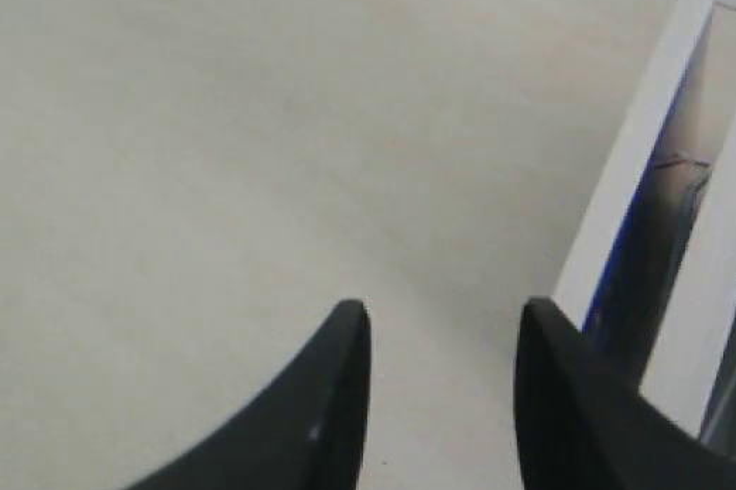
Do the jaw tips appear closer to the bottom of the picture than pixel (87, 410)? No.
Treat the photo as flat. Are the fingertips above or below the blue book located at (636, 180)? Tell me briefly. In the photo, the fingertips are below the blue book located at (636, 180).
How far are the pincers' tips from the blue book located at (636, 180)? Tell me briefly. The gap is 120 mm.
